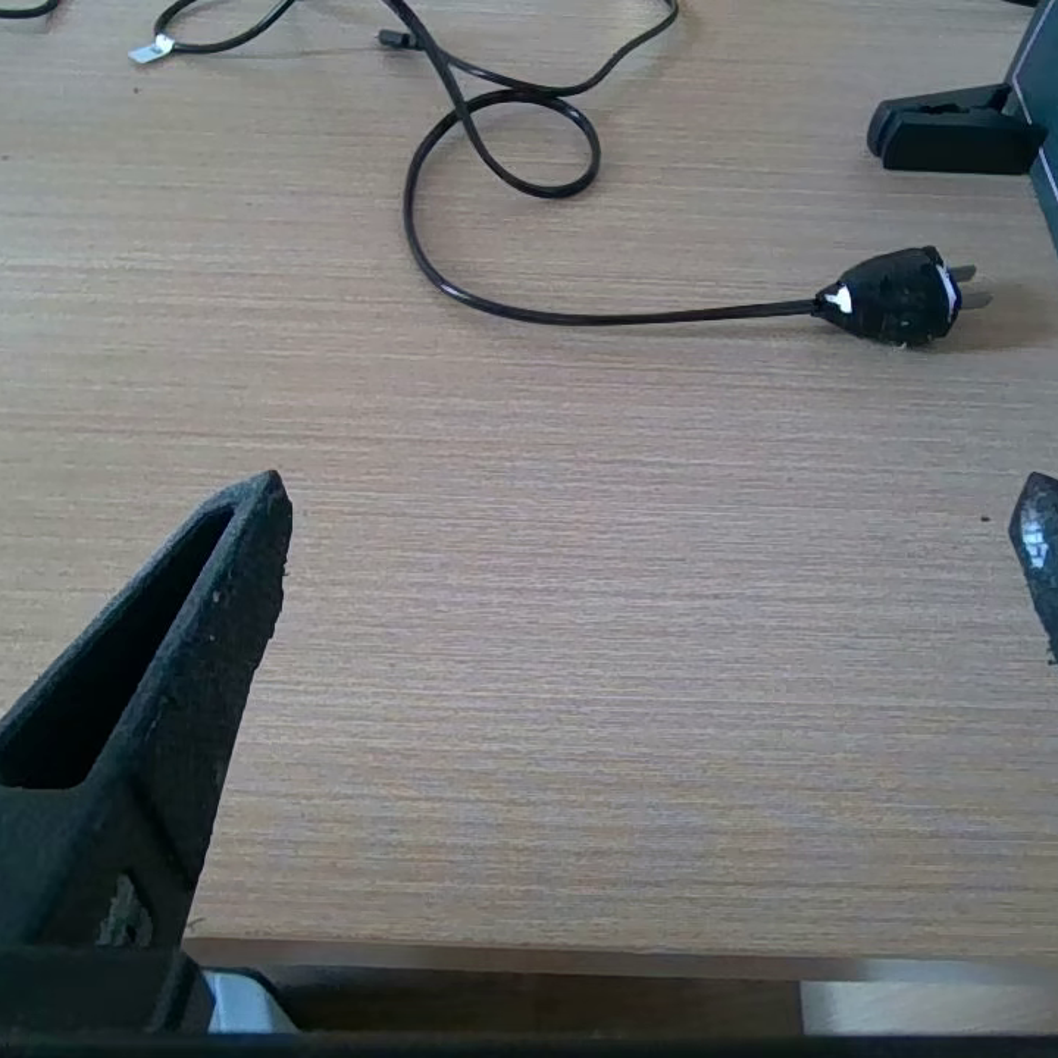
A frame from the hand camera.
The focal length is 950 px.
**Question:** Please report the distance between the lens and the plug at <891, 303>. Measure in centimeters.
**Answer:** 34.4 cm

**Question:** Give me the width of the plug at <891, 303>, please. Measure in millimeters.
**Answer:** 36 mm

